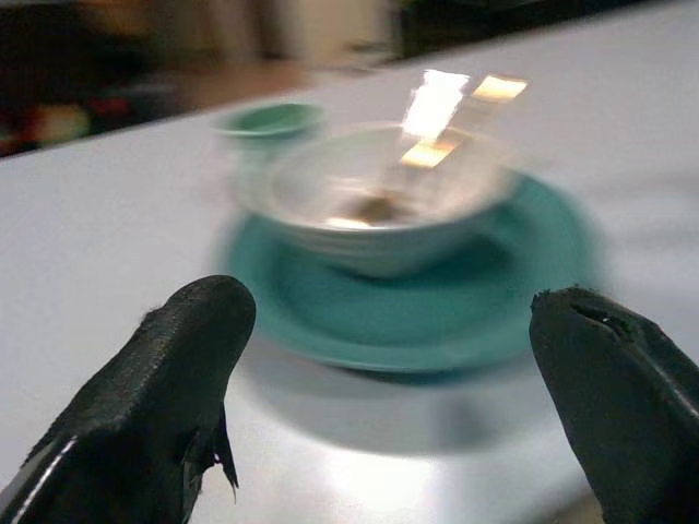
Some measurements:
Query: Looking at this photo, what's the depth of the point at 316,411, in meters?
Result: 0.204 m
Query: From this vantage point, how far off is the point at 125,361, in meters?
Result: 0.066 m
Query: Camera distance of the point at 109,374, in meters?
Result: 0.064 m
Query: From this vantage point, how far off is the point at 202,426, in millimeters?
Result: 75 mm
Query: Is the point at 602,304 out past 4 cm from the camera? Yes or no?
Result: yes
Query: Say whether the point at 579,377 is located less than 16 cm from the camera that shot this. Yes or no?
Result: yes
